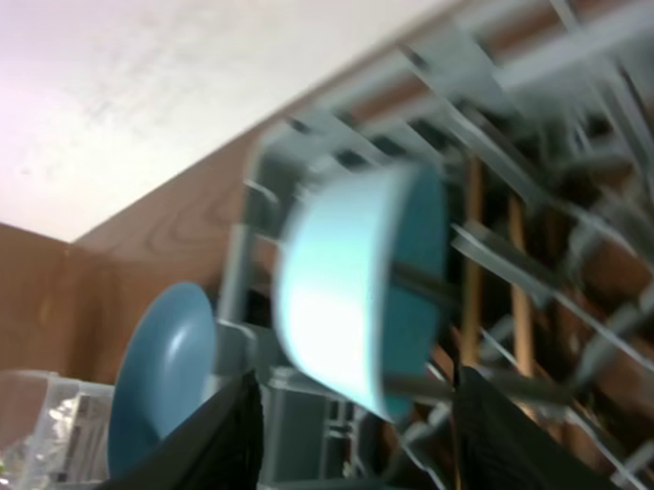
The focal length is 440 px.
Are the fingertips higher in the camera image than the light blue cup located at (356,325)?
No.
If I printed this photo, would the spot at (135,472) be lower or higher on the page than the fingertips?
Lower.
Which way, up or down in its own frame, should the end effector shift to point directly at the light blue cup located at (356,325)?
Down.
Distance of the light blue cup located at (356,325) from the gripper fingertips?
About 6.7 cm.
